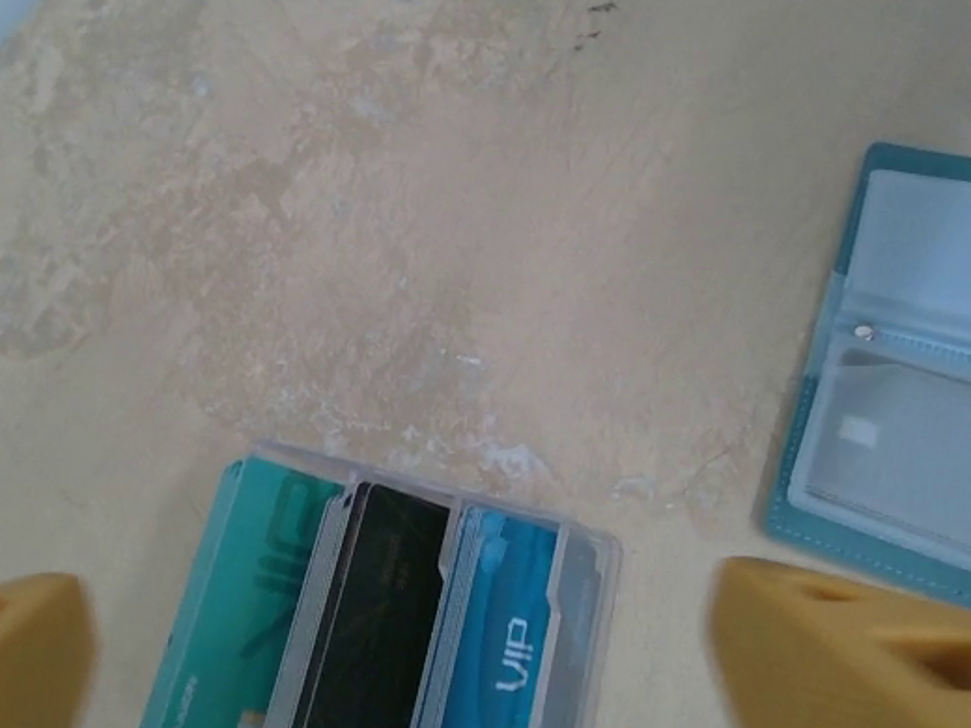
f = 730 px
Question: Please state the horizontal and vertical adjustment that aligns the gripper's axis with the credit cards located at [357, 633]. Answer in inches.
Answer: 0.4 left, 3.9 down

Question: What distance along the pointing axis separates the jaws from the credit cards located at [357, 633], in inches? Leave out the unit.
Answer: 3.2

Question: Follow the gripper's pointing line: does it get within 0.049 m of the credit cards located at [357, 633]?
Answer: no

